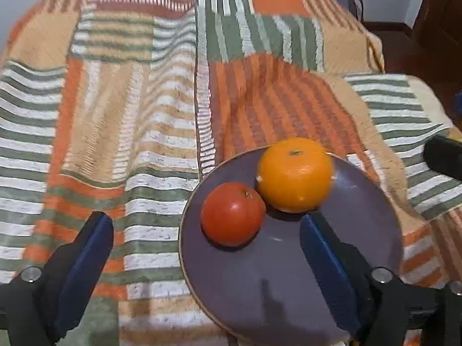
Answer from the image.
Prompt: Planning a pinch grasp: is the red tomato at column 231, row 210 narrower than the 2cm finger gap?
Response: no

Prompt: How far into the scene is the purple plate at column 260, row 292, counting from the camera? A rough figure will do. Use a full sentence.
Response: Looking through the camera, the purple plate at column 260, row 292 is about 20cm away.

